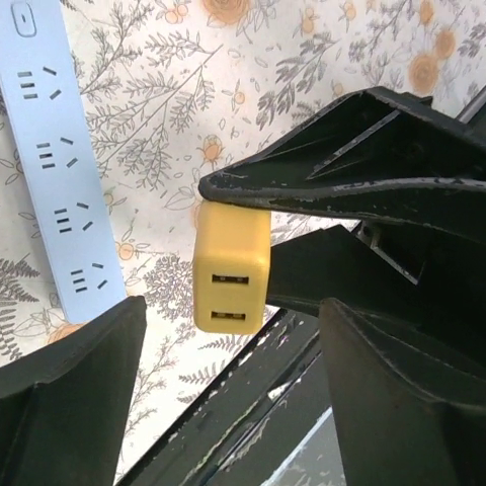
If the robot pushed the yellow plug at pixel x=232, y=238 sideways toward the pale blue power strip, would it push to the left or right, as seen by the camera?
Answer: left
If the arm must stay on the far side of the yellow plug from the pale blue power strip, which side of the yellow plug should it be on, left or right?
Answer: right
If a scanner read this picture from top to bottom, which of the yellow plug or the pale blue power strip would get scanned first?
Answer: the pale blue power strip
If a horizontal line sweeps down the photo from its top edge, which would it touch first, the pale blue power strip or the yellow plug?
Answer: the pale blue power strip
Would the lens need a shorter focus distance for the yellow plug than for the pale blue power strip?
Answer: yes
